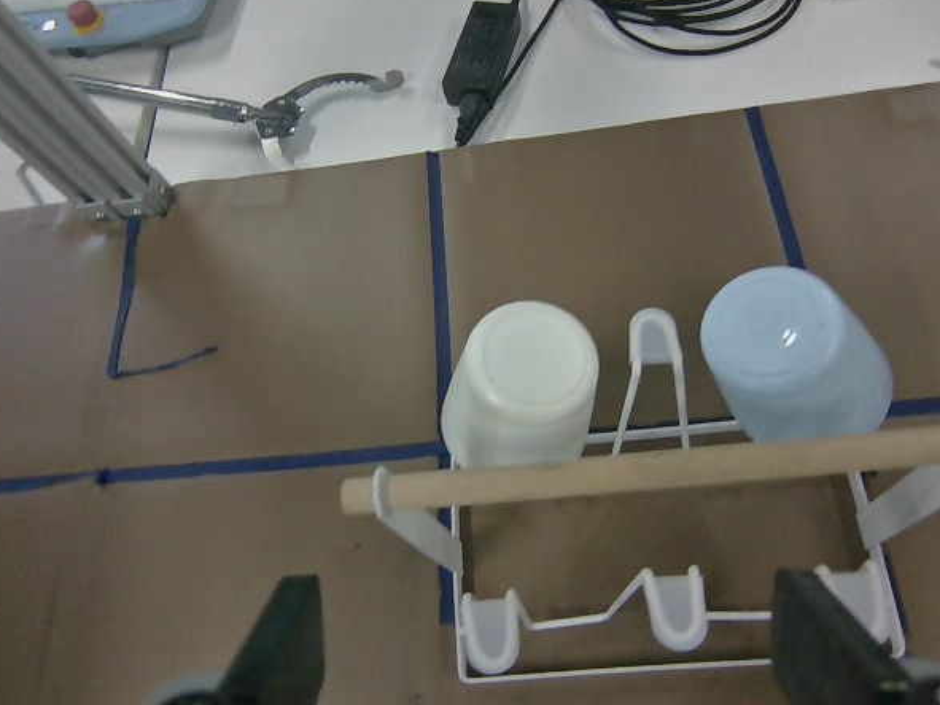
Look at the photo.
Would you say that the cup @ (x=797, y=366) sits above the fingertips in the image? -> yes
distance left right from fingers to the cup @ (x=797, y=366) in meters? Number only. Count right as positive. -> 0.115
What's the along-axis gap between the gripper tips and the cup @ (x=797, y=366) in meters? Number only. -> 0.149
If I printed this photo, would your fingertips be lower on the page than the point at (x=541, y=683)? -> no
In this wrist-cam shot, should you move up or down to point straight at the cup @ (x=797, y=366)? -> up
